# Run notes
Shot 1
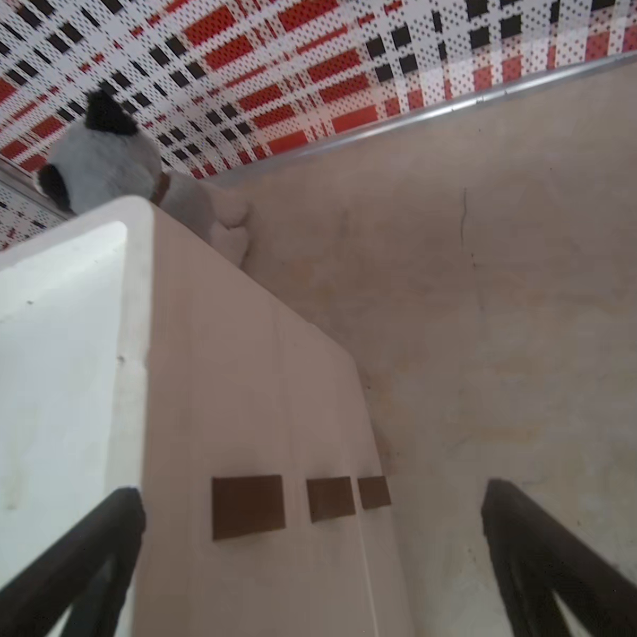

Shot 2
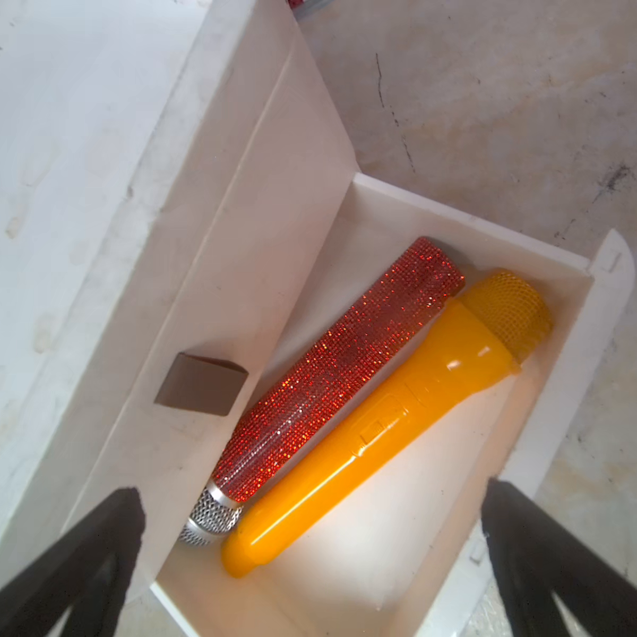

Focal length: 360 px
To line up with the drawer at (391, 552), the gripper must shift right.
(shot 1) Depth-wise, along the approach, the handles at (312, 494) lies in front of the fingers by 7.4 centimeters.
